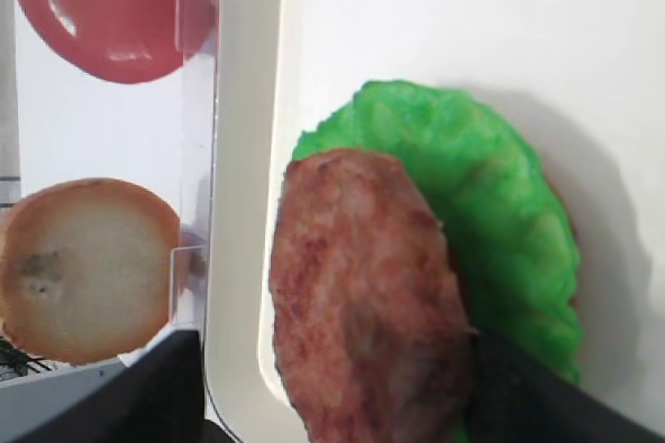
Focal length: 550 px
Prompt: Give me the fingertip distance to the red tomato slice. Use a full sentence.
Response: The distance from the fingertips to the red tomato slice is 19.3 cm.

